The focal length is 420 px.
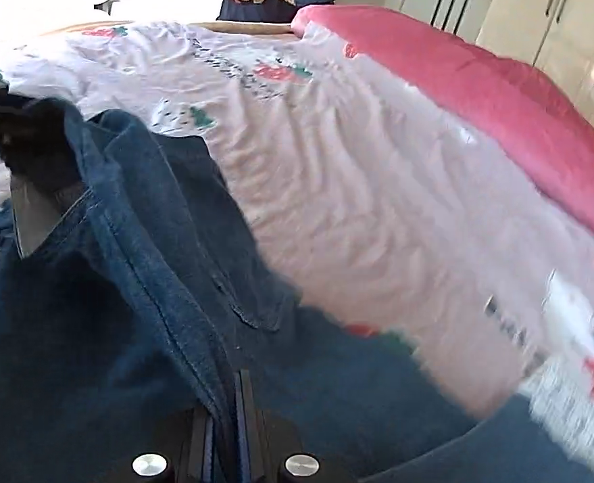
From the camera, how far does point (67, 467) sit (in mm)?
134

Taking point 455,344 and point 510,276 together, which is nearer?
point 455,344

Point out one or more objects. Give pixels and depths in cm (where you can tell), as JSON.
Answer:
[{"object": "lace hem", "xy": [592, 431]}, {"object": "pants", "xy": [107, 323], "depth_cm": 18.8}]

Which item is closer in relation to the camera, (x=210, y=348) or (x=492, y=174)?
(x=210, y=348)

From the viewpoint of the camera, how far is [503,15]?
6.881 ft

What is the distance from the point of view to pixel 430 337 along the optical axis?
11.30 inches

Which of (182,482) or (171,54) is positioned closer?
(182,482)

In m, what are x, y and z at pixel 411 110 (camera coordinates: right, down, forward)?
(0.192, -0.214, 0.642)

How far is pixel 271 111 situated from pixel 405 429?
39.3cm

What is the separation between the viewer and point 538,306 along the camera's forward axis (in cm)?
36.3

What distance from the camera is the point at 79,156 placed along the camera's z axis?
14.6 centimetres

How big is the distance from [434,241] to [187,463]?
34.8 cm

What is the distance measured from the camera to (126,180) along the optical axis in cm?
14.3

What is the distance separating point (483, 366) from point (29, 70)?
559mm

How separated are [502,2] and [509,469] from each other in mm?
2761

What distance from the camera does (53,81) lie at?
0.40m

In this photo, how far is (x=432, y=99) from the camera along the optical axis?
2.311ft

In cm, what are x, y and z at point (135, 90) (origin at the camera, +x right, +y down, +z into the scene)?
(-17.9, -17.9, 43.1)
